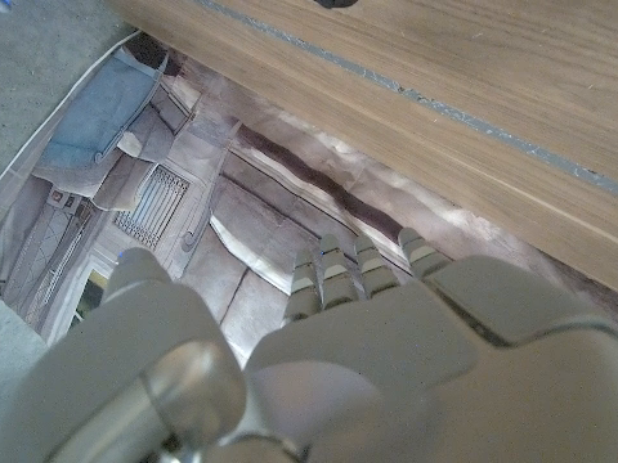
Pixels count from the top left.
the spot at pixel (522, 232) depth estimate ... 470 millimeters
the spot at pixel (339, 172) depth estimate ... 610 millimeters
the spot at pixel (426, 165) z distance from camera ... 466 millimeters
